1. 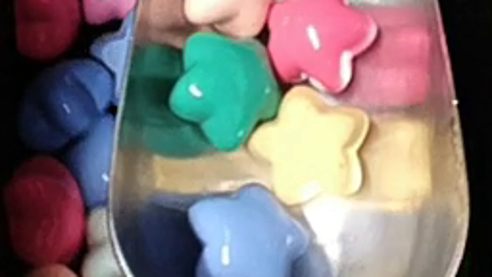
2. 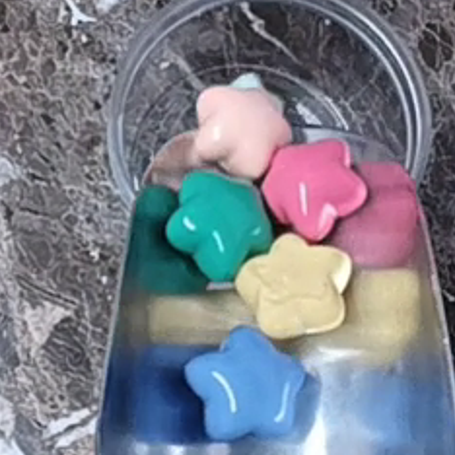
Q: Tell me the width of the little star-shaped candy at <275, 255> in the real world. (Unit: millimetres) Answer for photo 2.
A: About 22 millimetres
